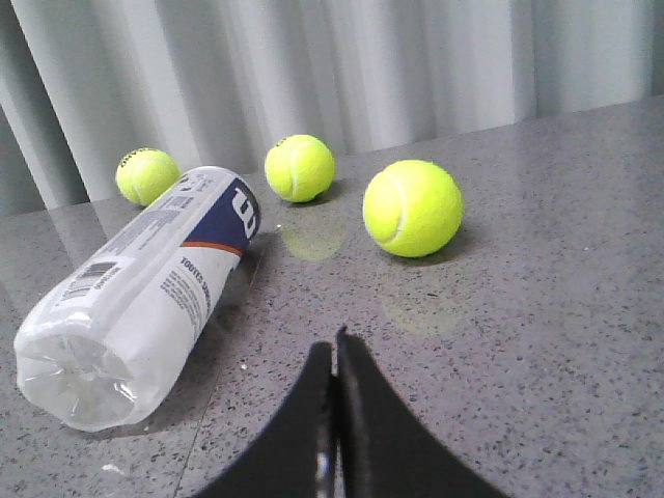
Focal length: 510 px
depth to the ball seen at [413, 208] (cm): 32
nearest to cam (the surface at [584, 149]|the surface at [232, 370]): surface at [232, 370]
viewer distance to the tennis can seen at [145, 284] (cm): 25
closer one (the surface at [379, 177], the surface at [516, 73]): surface at [379, 177]
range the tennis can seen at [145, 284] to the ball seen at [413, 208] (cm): 16
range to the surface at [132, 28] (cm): 60
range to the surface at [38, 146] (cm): 66
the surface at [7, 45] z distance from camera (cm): 61
